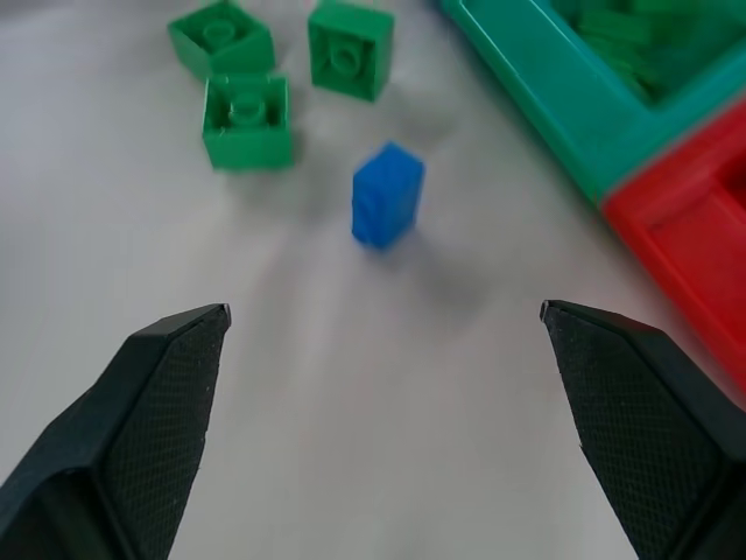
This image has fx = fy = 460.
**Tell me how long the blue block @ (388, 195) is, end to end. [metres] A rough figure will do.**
0.04 m

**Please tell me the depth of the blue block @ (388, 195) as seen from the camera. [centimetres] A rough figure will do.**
15 cm

